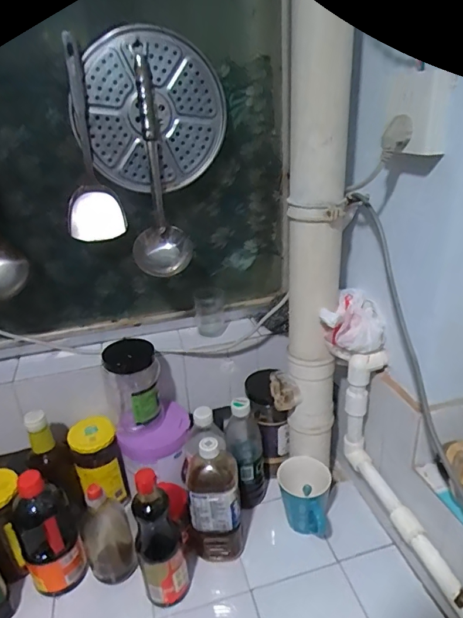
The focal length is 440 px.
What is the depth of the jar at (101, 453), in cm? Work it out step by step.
Edges: (101, 415), (119, 502)
True span ≈ 16.0 cm
Span in the image = √((119 − 101)² + (502 − 415)²) = 89 px
Depth = focal length × true span ÷ span in the image = 440 × 16.0 ÷ 89 = 79.1 cm
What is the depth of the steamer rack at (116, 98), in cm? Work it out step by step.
Edges: (149, 24), (149, 193)
True span ≈ 27.8 cm
Span in the image = 193 − 24 = 169 px
Depth = focal length × true span ÷ span in the image = 440 × 27.8 ÷ 169 = 72.4 cm
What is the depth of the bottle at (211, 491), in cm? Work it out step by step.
Edges: (208, 437), (219, 561)
True span ≈ 20.1 cm
Span in the image = √((219 − 208)² + (561 − 437)²) = 124 px
Depth = focal length × true span ÷ span in the image = 440 × 20.1 ÷ 124 = 71.3 cm
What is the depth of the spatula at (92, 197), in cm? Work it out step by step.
Edges: (70, 32), (76, 240)
True span ≈ 33.7 cm
Span in the image = √((76 − 70)² + (240 − 32)²) = 208 px
Depth = focal length × true span ÷ span in the image = 440 × 33.7 ÷ 208 = 71.3 cm
